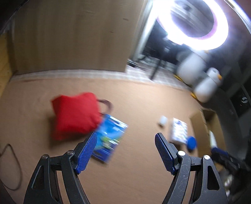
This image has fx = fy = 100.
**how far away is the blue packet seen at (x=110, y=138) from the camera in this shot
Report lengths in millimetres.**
214 millimetres.

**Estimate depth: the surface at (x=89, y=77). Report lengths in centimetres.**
30.8 centimetres.

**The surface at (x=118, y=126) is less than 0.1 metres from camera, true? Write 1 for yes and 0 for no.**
0

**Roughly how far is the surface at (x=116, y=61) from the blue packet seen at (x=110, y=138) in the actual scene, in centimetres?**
26.5 centimetres.

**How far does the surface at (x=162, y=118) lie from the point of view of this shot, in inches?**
11.0 inches.

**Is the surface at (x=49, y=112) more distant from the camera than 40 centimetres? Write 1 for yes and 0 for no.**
0

